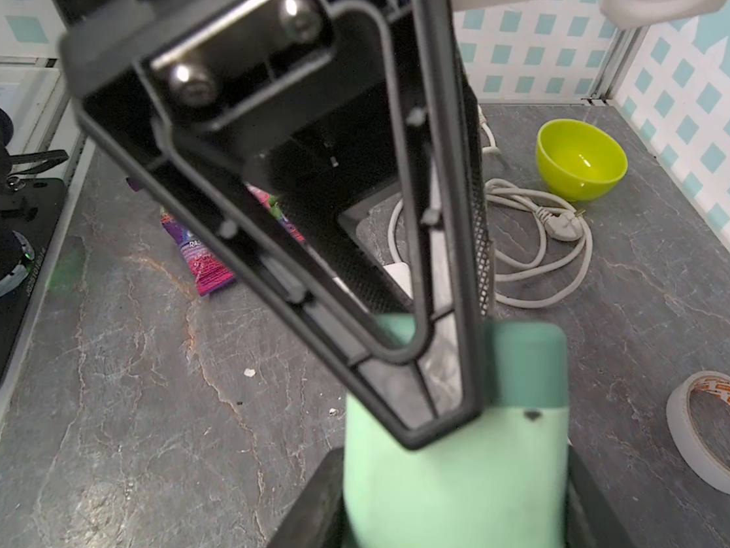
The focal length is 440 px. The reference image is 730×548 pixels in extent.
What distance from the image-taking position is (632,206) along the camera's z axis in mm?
510

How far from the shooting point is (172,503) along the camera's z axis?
331 mm

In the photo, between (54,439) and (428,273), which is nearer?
(428,273)

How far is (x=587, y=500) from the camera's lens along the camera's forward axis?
0.075 meters

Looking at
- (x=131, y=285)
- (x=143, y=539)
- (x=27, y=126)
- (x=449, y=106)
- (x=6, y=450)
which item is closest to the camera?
(x=449, y=106)

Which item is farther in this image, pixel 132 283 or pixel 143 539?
pixel 132 283

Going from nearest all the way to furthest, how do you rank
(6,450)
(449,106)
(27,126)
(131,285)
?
1. (449,106)
2. (6,450)
3. (131,285)
4. (27,126)

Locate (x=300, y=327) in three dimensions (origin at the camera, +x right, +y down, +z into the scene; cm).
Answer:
(-1.0, 0.8, 8.1)

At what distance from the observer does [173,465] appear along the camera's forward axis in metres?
0.343

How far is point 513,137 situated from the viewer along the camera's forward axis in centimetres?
57.7

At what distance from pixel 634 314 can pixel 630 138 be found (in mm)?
318

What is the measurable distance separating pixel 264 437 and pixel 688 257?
0.487 metres

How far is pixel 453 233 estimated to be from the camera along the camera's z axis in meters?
0.072

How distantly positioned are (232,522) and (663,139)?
69.9cm

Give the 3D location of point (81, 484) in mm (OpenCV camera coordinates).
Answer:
(-177, 124, 339)

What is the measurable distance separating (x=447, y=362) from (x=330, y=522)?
0.034 m

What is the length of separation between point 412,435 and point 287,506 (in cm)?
28.1

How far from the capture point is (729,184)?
497mm

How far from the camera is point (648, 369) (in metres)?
0.386

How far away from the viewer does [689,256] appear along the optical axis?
1.525ft

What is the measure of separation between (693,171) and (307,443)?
606 mm

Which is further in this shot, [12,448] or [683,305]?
[683,305]

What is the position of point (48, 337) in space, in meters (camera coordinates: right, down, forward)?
(-0.235, 0.042, 0.397)
